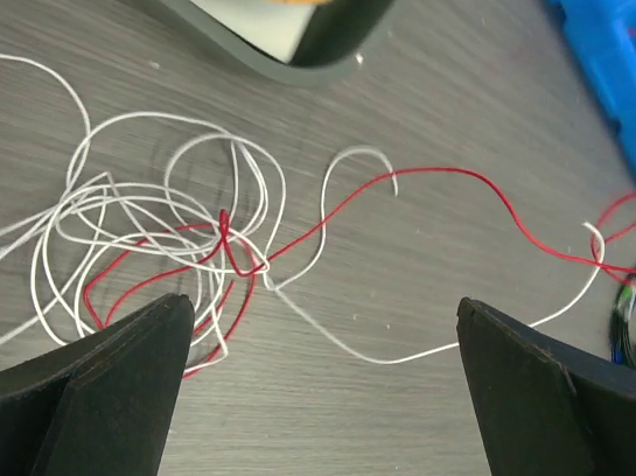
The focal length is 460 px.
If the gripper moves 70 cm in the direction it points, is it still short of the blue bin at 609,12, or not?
Nope.
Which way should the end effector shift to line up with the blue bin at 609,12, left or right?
Right.
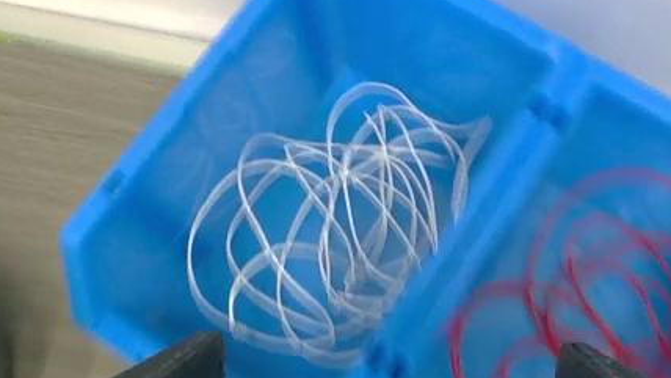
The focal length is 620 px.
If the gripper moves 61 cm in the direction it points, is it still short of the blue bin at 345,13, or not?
Nope.
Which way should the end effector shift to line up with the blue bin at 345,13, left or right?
Left.
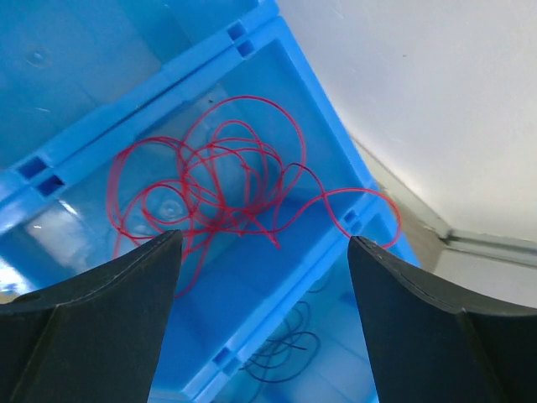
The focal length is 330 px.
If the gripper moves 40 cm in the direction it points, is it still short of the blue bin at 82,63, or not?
Nope.
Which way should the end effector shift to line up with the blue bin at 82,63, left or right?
Left.
